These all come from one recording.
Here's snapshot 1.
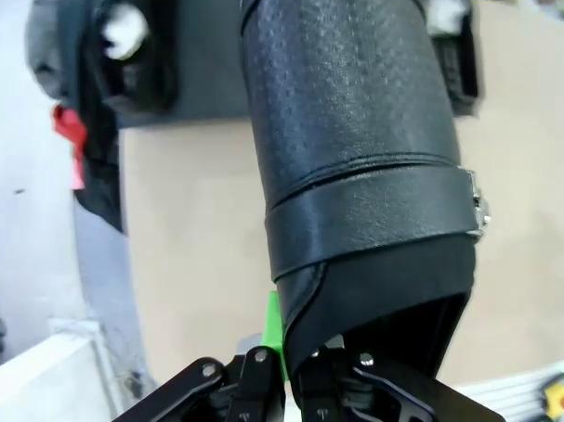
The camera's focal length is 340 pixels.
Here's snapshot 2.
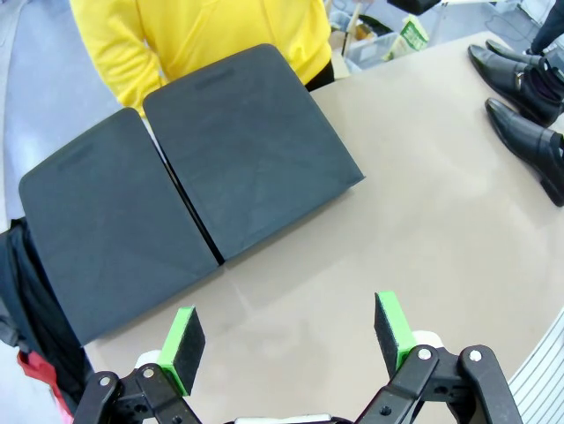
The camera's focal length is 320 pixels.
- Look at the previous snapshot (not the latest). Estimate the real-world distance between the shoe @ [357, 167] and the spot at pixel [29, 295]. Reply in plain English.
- ~215.2 centimeters
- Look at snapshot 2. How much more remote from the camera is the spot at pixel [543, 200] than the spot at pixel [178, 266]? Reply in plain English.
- I'd say 11.3 centimeters.
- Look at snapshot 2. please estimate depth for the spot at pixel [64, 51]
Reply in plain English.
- I'd say 186.8 centimeters.
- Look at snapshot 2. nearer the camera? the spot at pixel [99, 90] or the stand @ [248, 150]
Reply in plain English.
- The stand @ [248, 150] is nearer.
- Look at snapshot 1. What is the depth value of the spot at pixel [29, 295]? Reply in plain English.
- Looks like 154.1 centimeters.
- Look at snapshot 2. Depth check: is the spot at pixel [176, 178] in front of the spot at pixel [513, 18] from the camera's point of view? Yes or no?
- yes
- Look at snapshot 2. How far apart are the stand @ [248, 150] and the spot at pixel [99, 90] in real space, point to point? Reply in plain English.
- Roughly 185.2 centimeters in a straight line.
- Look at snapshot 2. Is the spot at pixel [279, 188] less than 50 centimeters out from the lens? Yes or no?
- yes
